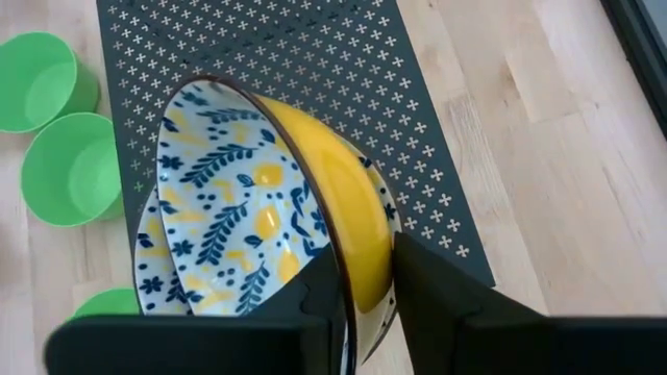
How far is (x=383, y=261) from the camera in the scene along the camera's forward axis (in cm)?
9.4

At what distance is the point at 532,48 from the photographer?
34.7cm

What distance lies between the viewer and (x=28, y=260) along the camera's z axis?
14.59 inches

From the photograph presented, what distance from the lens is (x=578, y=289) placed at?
0.983ft

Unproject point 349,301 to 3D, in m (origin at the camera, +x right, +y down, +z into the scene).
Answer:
(0.003, 0.028, 0.082)

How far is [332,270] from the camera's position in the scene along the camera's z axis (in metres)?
0.08

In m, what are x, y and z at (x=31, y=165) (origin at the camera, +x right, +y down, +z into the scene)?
(-0.326, -0.025, 0.355)

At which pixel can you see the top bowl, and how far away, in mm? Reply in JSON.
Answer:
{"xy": [250, 208], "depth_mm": 160}

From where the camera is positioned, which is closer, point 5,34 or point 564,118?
point 564,118

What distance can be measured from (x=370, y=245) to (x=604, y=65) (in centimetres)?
38.5

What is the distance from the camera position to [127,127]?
23.4 cm

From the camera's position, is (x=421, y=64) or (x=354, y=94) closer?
(x=354, y=94)

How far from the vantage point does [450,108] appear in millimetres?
345

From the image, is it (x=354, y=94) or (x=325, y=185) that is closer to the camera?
(x=325, y=185)

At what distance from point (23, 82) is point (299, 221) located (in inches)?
18.25

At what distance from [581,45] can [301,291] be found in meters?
0.41

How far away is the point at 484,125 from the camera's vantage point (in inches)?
13.28

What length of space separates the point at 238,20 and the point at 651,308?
1.366ft
